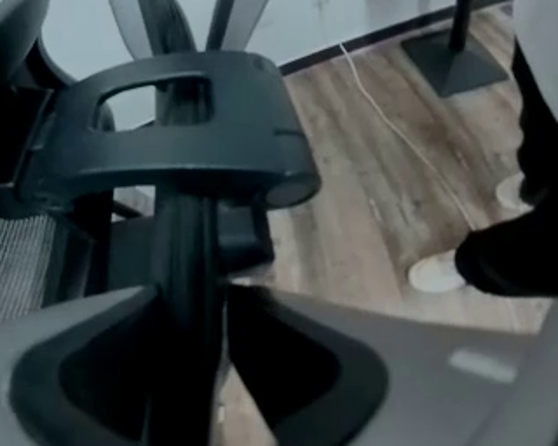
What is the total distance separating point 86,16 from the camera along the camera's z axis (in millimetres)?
657

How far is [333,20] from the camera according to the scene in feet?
3.69

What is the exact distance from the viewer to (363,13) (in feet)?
3.71

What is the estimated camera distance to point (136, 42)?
4.52 inches

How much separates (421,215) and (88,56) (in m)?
1.58

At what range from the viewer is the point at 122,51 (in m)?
0.88

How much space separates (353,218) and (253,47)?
92.3 centimetres

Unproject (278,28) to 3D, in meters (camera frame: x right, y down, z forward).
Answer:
(0.060, -0.917, 1.087)

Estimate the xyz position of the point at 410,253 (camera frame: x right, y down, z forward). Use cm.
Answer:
(47.9, 12.0, 100.9)

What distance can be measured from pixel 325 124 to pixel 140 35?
1.22 m

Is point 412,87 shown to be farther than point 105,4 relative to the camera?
Yes

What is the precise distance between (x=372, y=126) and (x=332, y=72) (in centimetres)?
40.2

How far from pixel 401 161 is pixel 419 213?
0.23 meters

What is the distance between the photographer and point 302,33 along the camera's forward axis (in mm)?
1152

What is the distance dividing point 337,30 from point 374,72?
0.28 meters

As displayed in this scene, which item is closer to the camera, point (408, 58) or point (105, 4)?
point (105, 4)

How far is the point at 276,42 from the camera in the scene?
1156 millimetres

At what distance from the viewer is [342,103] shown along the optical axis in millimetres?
1249

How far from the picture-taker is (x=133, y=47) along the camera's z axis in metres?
0.12

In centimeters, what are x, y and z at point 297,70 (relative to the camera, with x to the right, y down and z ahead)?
(15.0, -83.6, 136.9)
